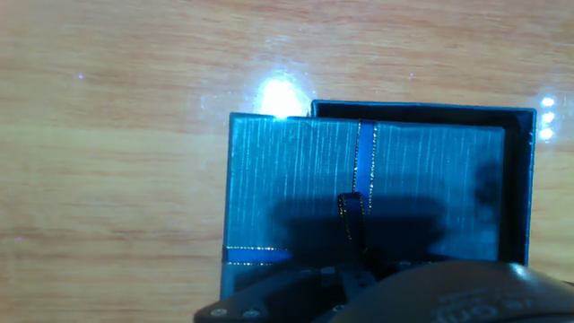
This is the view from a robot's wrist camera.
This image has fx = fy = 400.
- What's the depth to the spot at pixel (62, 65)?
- 33.0 cm
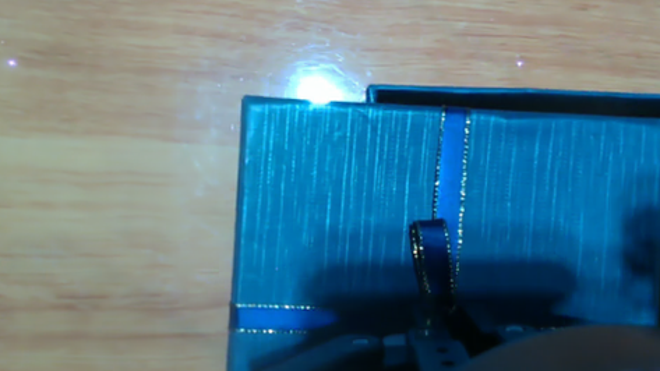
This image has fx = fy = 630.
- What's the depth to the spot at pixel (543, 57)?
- 33.9 cm
